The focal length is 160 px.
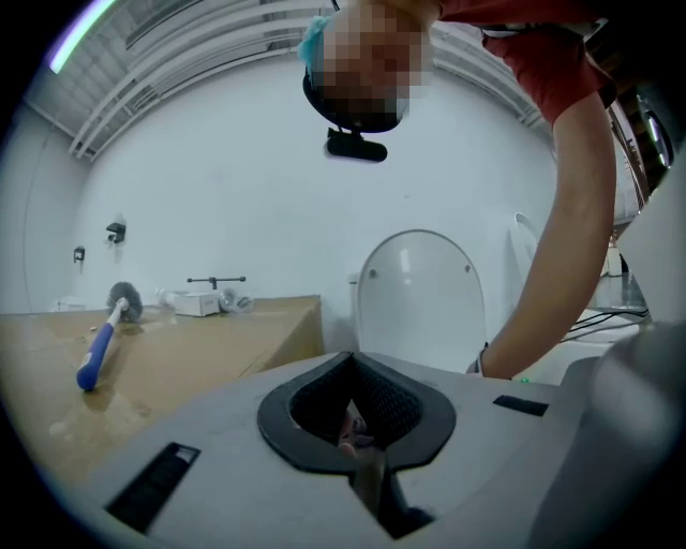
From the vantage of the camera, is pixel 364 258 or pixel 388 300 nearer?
pixel 388 300

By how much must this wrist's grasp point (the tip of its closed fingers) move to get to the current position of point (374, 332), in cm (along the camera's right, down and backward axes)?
(5.4, 7.9, -23.3)

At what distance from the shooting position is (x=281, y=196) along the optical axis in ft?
1.891

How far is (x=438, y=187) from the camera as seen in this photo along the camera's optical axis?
2.130 feet

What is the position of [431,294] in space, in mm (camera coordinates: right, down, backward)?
(210, 53, -374)

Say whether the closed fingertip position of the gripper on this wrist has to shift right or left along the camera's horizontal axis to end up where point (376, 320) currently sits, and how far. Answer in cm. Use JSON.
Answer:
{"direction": "right", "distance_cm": 5.9}

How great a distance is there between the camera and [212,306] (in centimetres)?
31.6

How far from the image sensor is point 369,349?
33.4 cm

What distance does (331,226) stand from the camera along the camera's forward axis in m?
0.589

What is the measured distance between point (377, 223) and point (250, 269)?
1.691ft

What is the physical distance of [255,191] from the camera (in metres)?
0.567

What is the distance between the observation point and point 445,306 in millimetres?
369

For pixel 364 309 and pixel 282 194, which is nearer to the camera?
pixel 364 309

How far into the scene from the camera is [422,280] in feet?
1.235

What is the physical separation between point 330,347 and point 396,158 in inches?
33.76

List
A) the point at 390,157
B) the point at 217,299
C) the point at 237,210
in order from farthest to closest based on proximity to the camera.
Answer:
the point at 390,157
the point at 237,210
the point at 217,299

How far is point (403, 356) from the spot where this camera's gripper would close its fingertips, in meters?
0.303

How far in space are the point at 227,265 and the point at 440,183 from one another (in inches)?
38.99

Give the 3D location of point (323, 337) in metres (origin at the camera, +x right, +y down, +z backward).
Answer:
(-0.085, 0.234, -0.562)

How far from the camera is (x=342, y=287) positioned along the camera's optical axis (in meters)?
0.581

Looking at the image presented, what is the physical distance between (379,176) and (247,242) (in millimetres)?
603

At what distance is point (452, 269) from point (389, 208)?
14.19 inches

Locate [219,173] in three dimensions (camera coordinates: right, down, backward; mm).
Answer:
(-583, -458, -556)

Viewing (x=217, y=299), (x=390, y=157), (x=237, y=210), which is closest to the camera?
(x=217, y=299)

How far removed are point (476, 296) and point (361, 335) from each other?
0.330 meters

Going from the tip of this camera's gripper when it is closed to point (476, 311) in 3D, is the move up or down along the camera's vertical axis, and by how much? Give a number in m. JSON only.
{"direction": "down", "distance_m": 0.051}

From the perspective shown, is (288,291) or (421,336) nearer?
(421,336)
